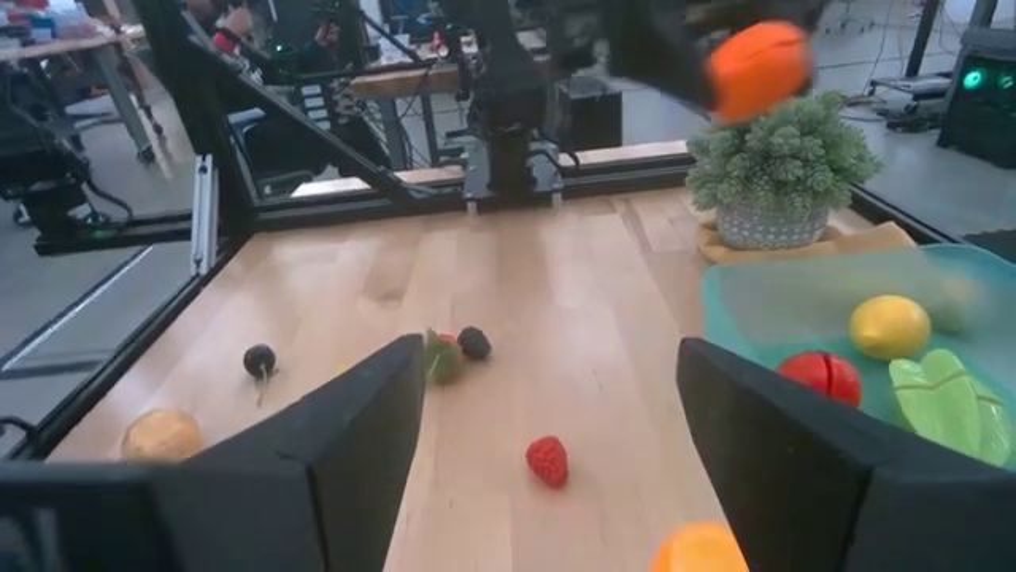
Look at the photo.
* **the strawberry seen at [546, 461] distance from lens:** 11.7 inches
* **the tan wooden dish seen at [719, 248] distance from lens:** 18.8 inches
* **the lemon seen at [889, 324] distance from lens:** 13.0 inches
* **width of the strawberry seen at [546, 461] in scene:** 0.9 inches
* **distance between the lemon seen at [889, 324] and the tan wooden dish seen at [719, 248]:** 6.5 inches
